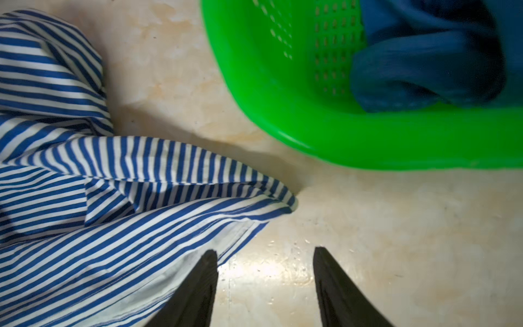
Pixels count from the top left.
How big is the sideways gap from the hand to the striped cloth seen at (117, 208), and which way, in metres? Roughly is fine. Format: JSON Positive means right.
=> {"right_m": -0.14}
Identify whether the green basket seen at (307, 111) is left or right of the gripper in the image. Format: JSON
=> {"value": "right"}
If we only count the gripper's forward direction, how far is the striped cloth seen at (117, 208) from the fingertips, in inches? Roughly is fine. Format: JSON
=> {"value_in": 3}
